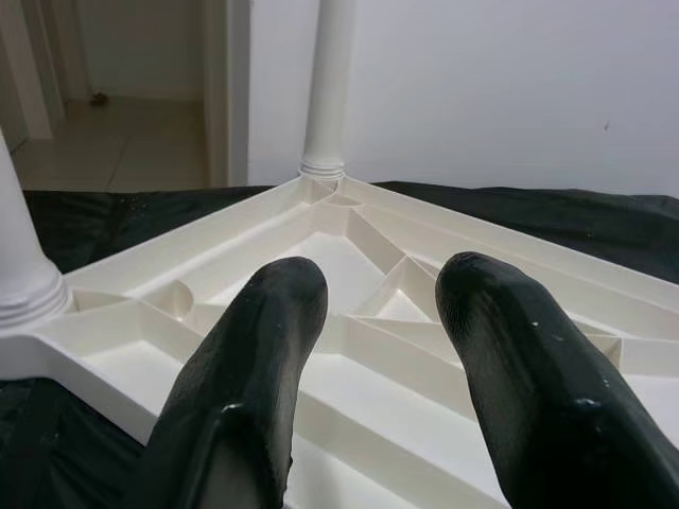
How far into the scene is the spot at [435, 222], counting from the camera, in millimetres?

414

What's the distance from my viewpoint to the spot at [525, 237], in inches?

15.3

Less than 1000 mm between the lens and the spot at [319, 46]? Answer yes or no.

yes

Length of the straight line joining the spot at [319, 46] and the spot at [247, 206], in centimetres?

19.8

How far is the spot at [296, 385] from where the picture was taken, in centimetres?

7.8

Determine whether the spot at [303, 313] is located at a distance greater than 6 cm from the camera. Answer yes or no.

yes

